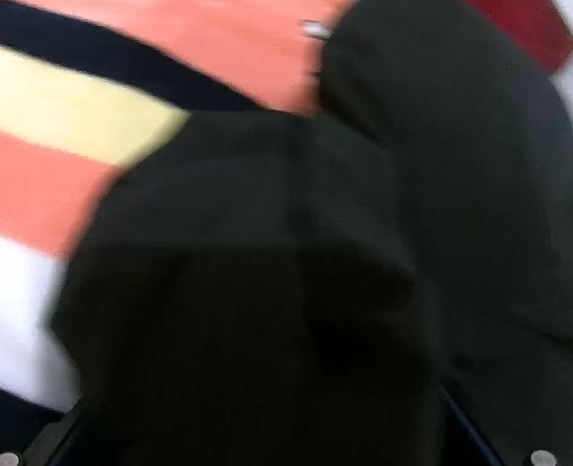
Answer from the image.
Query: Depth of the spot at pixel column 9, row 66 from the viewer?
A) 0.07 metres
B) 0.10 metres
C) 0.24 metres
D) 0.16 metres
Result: B
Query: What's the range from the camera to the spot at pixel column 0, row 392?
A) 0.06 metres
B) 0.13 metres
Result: A
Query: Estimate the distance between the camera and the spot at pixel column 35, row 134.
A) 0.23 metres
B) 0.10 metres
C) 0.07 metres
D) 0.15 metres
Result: B
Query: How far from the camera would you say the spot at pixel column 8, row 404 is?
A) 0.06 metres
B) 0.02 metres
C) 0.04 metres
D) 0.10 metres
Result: A
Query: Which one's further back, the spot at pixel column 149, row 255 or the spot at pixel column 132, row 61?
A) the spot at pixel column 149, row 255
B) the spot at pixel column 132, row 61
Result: B
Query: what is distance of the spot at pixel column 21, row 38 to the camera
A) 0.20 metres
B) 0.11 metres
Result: B
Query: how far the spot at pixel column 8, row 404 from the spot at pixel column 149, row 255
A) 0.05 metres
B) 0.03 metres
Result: A
